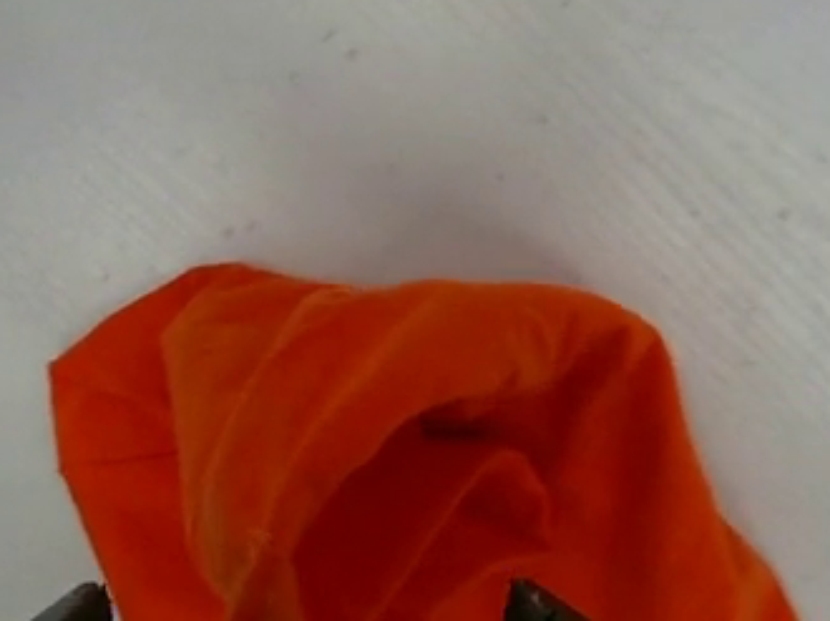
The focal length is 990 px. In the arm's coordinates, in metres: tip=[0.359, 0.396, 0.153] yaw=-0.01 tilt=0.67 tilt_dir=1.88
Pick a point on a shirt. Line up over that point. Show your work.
Shirt: at (360, 501)
Where the gripper would land: (405, 447)
Error right in the image ≈ -0.007 m
Error up in the image ≈ -0.010 m
Image right, in the arm's axes = (cos(yaw), sin(yaw)) = (cos(-0.01), sin(-0.01)) = (1.000, -0.010)
Image up, in the arm's axes = (-sin(yaw), cos(yaw)) = (0.010, 1.000)
Move = error right × image right + error up × image up = -0.007 × (1.000, -0.010) + (-0.010) × (0.010, 1.000) = (-0.007, -0.010) m
Target = tip + move = (0.359, 0.396) + (-0.007, -0.010) = (0.352, 0.386) m
Distance to move = √((-0.007)² + (-0.010)²) = 0.012 m
Lined up before the move (within 0.02 m)? 0.012 < 0.02, so yes
